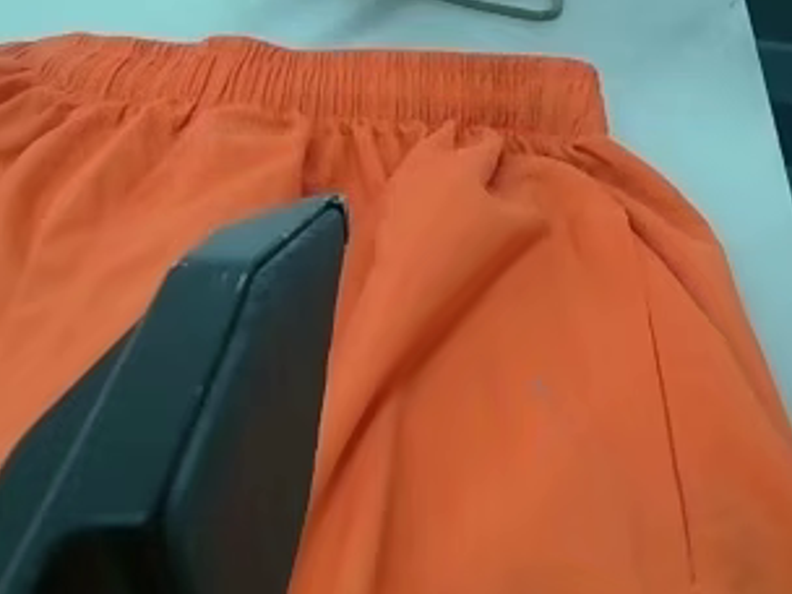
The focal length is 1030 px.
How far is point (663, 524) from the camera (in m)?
0.21
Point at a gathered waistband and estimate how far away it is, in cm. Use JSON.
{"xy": [428, 87], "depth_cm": 34.6}
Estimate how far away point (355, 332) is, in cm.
25.4
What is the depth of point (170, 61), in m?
0.36
